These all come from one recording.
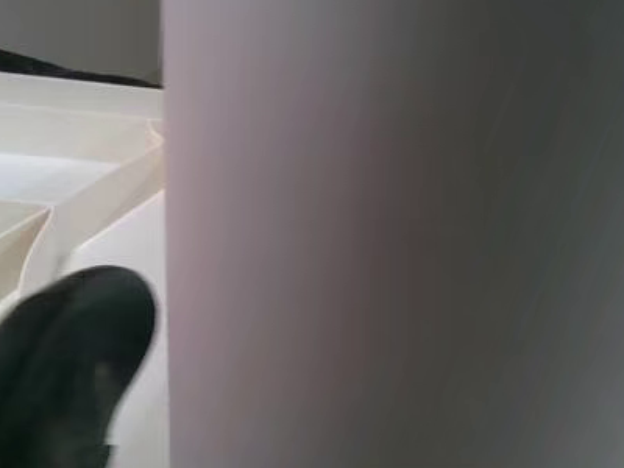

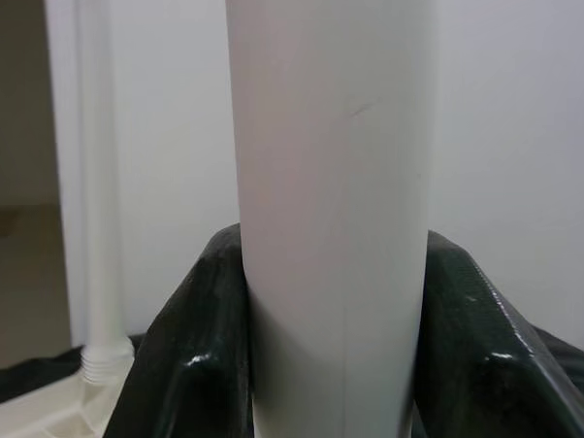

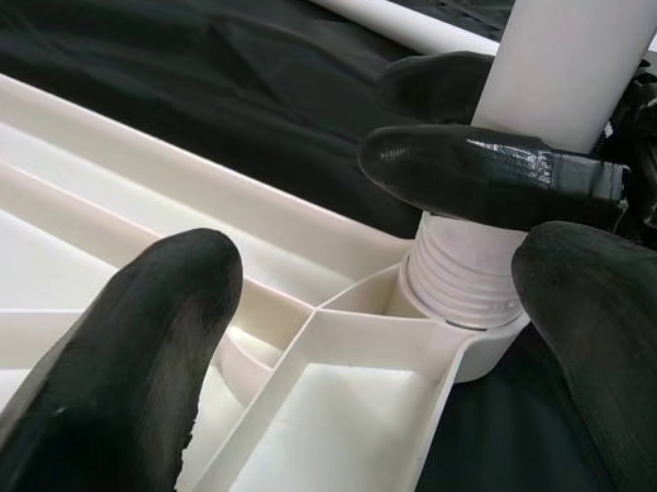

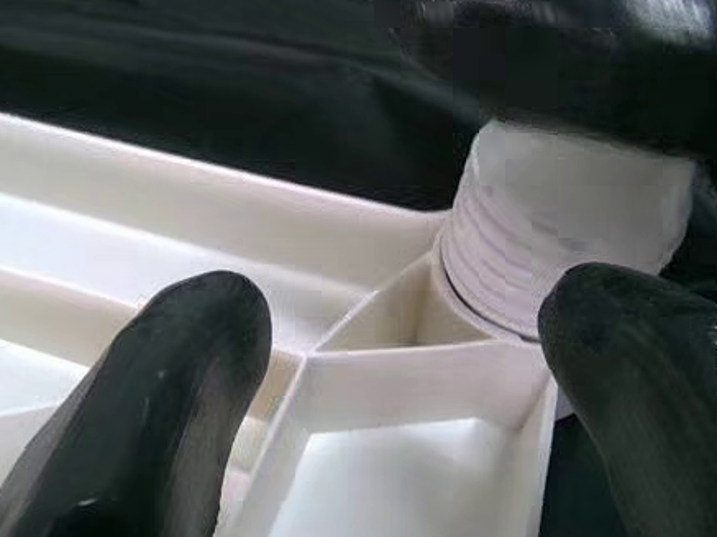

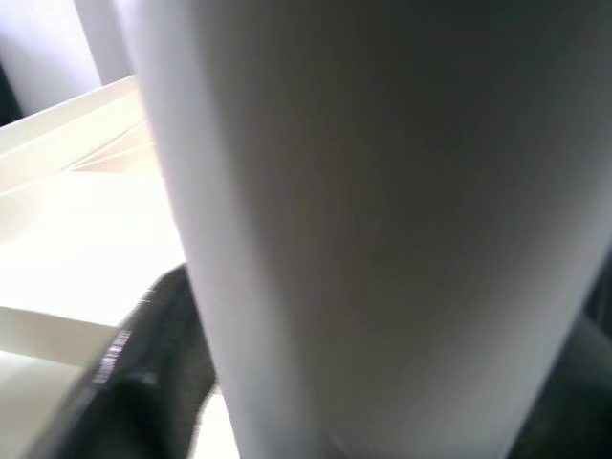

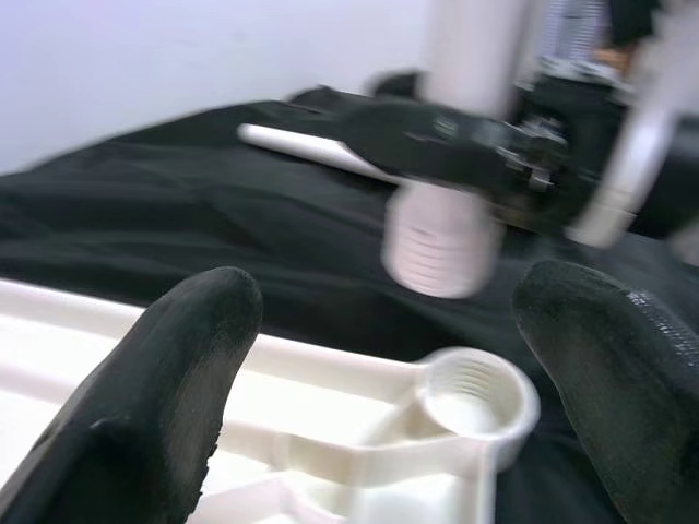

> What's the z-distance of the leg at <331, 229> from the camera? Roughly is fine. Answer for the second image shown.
0.06 meters
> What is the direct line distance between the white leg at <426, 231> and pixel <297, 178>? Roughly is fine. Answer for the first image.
0.01 meters
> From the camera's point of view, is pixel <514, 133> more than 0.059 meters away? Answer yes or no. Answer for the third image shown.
yes
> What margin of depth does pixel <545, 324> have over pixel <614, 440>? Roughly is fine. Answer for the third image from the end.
0.02 meters
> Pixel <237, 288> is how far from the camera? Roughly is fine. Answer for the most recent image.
0.09 meters
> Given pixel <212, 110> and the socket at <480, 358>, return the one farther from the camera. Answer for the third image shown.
pixel <212, 110>
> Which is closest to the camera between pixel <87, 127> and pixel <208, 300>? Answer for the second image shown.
pixel <208, 300>
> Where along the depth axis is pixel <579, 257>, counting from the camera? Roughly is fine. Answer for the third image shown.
0.08 meters
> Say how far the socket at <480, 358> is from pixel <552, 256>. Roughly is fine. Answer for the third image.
0.11 meters
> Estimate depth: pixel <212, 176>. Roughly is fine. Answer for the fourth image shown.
0.20 meters
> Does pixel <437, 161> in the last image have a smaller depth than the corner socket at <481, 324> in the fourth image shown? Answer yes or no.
yes
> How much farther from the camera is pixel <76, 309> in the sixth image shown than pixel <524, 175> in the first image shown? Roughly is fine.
0.24 meters
